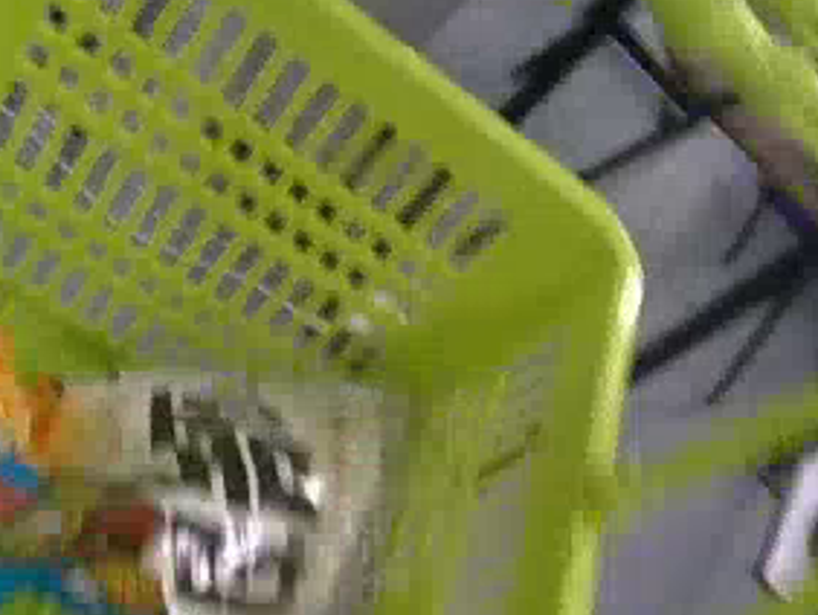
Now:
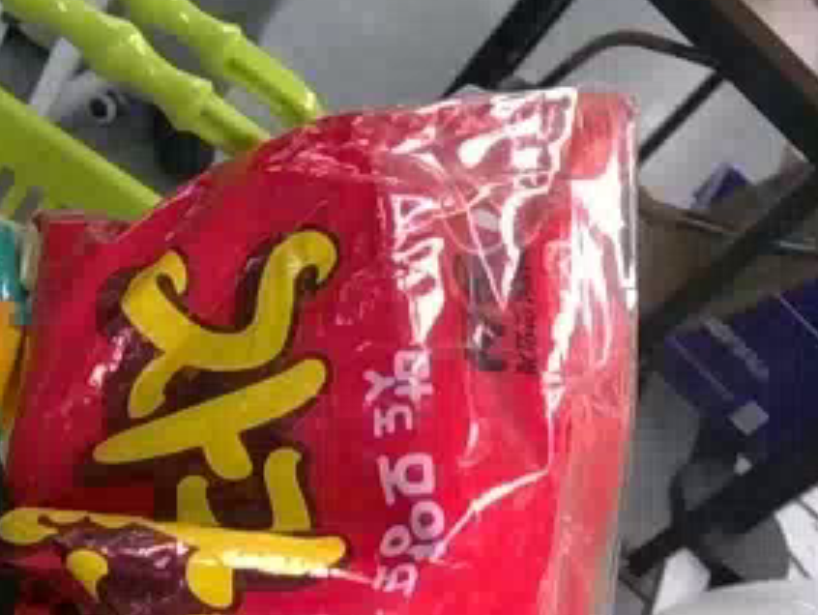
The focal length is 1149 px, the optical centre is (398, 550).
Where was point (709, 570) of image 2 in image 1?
out of view
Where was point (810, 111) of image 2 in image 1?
out of view
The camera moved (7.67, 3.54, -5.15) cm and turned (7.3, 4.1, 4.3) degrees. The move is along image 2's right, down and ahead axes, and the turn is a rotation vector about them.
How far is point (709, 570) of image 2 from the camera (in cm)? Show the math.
Same point in image 1: out of view, so can't triangulate
Depth by eye ~ 229.7 cm
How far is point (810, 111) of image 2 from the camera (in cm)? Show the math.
Same point in image 1: out of view, so can't triangulate
Depth by eye ~ 101.3 cm
